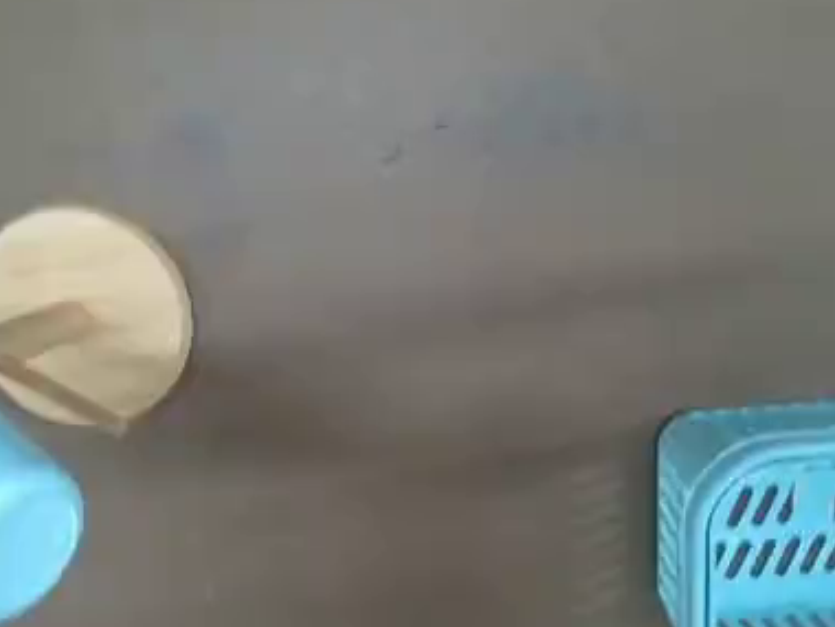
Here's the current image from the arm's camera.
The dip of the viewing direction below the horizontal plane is 81°.
